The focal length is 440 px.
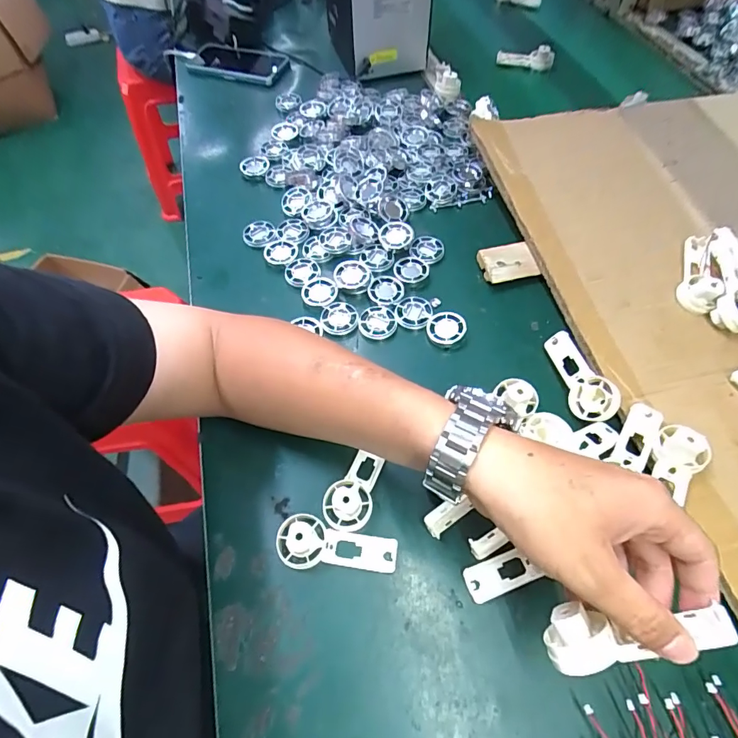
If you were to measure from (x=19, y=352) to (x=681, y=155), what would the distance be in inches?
28.58

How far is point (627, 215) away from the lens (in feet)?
1.66

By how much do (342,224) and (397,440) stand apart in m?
0.34

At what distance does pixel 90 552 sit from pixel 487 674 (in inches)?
10.50

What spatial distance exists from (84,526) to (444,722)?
259mm

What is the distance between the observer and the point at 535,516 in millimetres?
212

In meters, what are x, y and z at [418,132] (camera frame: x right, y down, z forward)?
(0.068, -0.327, 0.603)

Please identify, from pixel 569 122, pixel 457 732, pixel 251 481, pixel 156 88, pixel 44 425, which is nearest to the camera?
pixel 44 425

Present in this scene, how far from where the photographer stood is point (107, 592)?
233mm

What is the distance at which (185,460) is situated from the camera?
775mm

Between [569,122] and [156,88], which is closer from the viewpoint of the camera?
[569,122]

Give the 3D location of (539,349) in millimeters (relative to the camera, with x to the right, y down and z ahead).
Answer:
(173, -20, 442)

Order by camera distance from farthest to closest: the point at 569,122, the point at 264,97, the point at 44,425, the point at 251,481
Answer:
1. the point at 264,97
2. the point at 569,122
3. the point at 251,481
4. the point at 44,425

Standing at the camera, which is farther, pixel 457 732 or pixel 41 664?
pixel 457 732

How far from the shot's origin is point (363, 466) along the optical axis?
38.1 centimetres

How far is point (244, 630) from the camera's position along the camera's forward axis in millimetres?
318

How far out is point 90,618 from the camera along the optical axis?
21.8cm

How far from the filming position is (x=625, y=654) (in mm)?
231

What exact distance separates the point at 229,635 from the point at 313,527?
0.09 meters

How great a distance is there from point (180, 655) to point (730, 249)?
61.9 cm

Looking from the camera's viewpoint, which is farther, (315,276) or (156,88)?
(156,88)

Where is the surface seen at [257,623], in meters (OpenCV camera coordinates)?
(-0.082, 0.188, 0.321)

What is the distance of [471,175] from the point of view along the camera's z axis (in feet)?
1.85
